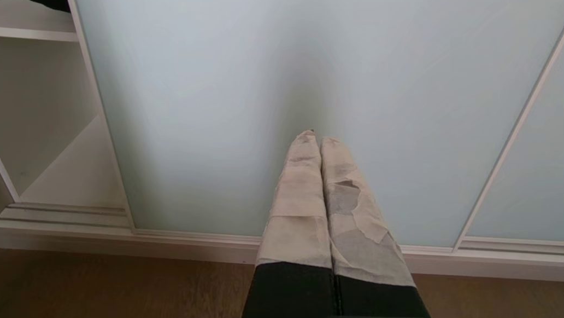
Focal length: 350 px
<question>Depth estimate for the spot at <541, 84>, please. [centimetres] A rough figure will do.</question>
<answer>About 60 cm from the camera.</answer>
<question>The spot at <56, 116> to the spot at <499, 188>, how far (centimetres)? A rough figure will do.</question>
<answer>118 cm or so.</answer>
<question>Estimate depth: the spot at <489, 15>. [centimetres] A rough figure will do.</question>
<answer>Approximately 54 cm.</answer>
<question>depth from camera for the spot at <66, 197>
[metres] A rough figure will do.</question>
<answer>It's about 0.94 m away.</answer>
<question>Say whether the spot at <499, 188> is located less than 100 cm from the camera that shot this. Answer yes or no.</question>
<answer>Yes.</answer>
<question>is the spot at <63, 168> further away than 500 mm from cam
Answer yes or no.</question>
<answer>Yes.</answer>
